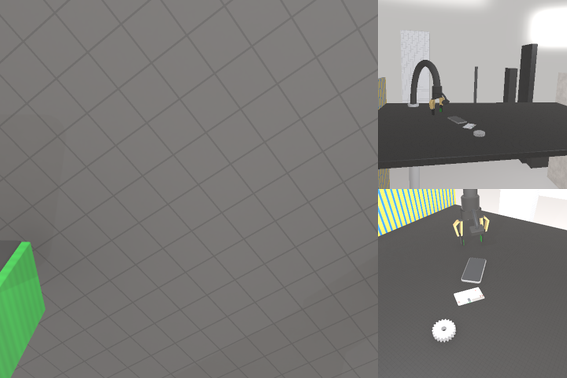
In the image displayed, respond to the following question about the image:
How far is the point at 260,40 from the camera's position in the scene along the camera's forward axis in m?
0.082

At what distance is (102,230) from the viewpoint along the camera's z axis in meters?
0.105

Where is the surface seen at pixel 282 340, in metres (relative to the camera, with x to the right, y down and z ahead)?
(0.024, 0.039, 0.116)

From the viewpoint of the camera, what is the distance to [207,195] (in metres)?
0.098

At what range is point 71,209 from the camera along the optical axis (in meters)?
0.104

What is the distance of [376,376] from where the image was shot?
0.118 metres

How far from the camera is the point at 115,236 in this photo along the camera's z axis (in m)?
0.106

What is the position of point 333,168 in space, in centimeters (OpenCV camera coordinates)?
(3.0, -0.4, 9.2)

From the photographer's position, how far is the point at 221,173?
95 millimetres

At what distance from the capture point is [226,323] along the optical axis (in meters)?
0.115

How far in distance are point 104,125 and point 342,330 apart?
0.076 meters

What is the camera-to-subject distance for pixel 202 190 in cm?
9.8

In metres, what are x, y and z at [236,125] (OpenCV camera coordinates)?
(0.009, -0.013, 0.090)
